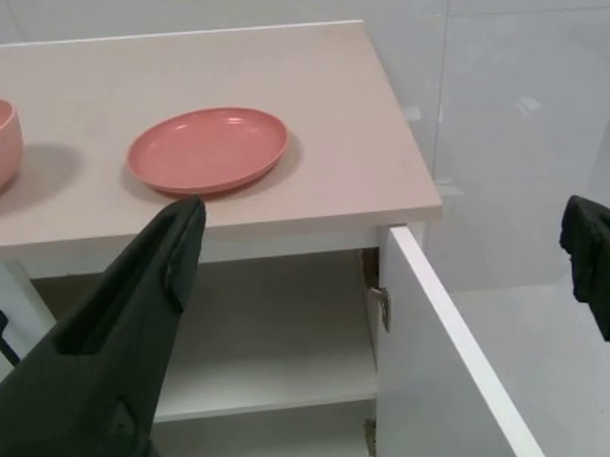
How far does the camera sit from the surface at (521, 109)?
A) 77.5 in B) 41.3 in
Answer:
B
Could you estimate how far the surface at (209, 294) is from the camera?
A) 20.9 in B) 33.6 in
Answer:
B
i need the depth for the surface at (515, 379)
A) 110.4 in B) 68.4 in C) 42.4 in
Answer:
C
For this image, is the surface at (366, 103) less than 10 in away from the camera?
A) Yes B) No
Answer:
B
